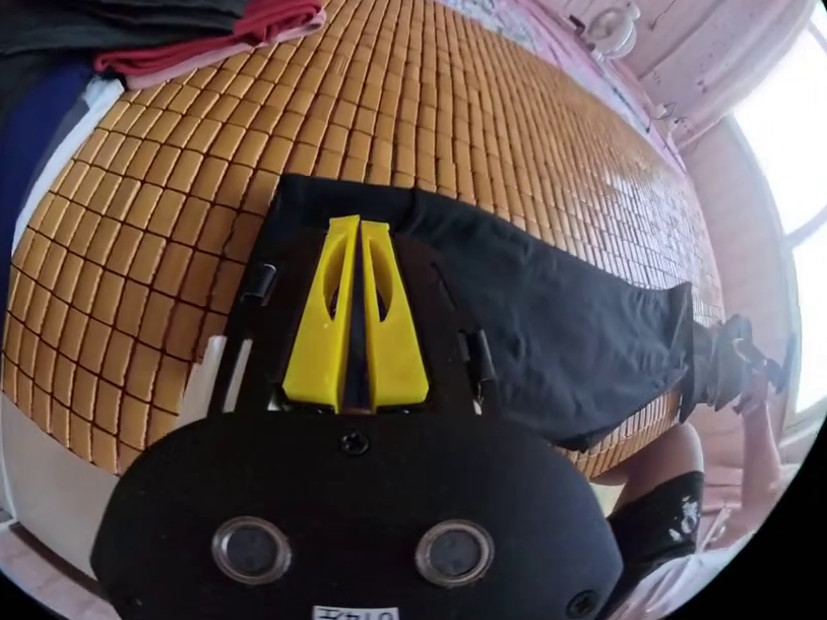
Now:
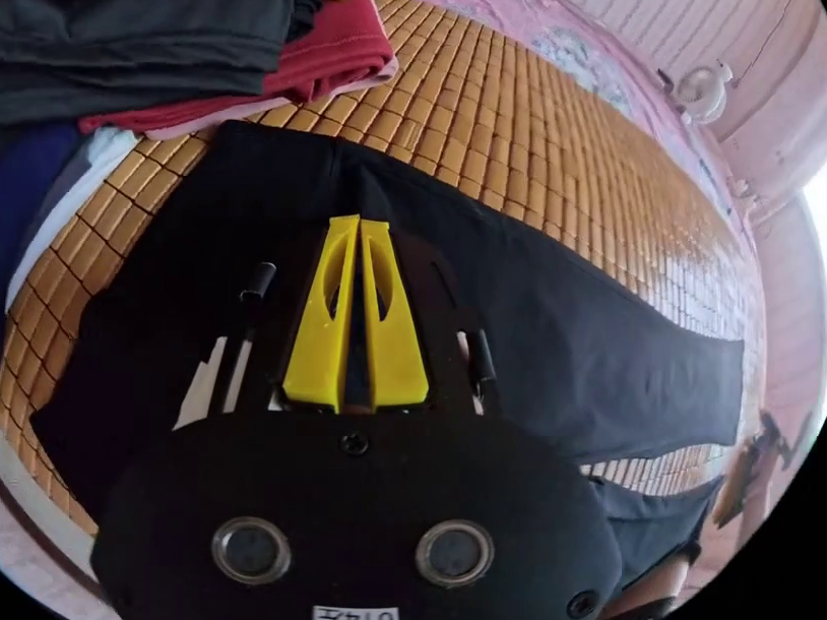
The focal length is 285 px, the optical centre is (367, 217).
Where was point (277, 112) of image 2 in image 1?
[235, 58]
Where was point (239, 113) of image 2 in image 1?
[207, 59]
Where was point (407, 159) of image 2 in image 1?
[340, 81]
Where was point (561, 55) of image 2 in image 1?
[467, 5]
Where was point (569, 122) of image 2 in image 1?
[471, 53]
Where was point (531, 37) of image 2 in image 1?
out of view
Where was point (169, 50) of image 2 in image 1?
[175, 0]
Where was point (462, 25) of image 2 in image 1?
out of view
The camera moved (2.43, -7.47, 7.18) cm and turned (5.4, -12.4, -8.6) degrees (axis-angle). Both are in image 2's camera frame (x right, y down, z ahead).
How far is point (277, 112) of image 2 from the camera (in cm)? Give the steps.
Same point in image 1: (235, 58)
Lens distortion: too large to triangulate
Depth ≈ 24.6 cm
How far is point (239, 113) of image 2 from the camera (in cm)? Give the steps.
Same point in image 1: (207, 59)
Lens distortion: too large to triangulate
Depth ≈ 22.9 cm
